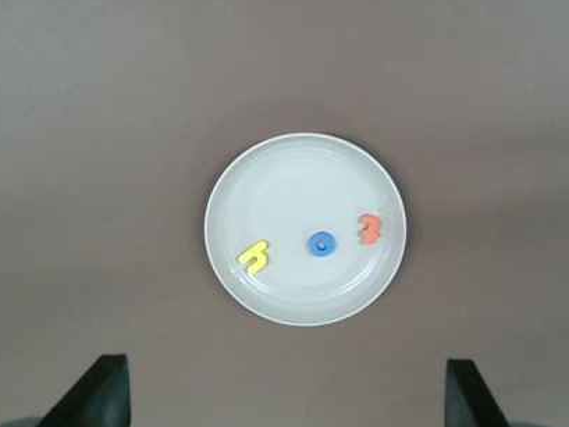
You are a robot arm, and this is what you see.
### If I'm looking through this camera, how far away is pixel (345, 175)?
53.5 centimeters

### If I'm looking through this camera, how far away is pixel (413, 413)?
60.5 centimeters

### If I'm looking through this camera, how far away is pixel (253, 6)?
49.9 centimeters

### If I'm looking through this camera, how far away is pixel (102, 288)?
58.5 centimeters

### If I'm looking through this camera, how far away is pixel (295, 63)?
51.1 centimeters

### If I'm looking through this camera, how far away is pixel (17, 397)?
62.7 centimeters

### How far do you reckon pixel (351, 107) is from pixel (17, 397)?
48.1 centimeters

